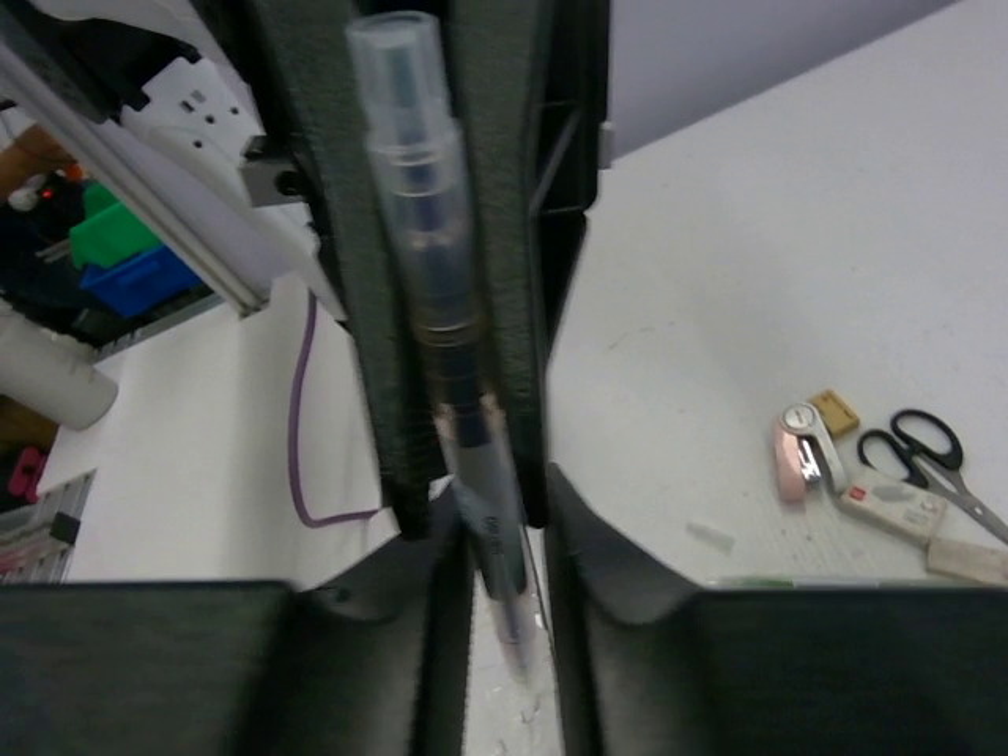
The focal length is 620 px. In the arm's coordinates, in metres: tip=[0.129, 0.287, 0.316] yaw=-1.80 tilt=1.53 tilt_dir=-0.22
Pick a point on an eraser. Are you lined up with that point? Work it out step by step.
Eraser: pixel (882, 507)
Spot straight below the gripper: (706, 700)
Gap right in the picture ≈ 0.129 m
Gap up in the picture ≈ 0.097 m
Picture right, in the arm's axes = (cos(yaw), sin(yaw)) = (cos(-1.80), sin(-1.80)) = (-0.227, -0.974)
Picture up, in the arm's axes = (-sin(yaw), cos(yaw)) = (0.974, -0.227)
Move = gap right · picture right + gap up · picture up = 0.129 · (-0.227, -0.974) + 0.097 · (0.974, -0.227) = (0.065, -0.148) m
Target = tip + move = (0.129, 0.287) + (0.065, -0.148) = (0.194, 0.139) m
Length of the move = √(0.065² + (-0.148)²) = 0.162 m
Lined up (within 0.02 m)? 0.162 ≥ 0.02, so no
